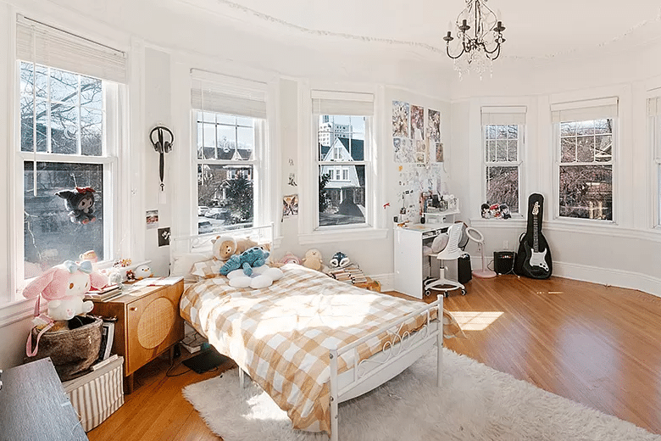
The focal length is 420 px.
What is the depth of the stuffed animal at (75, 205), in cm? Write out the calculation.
Edges: (55, 194), (94, 194)
Actual size ~ 26.9 cm
Size in pixels = 94 - 55 = 39 px
Depth = focal length * actual size / size in pixels = 420 * 26.9 / 39 = 289.7 cm
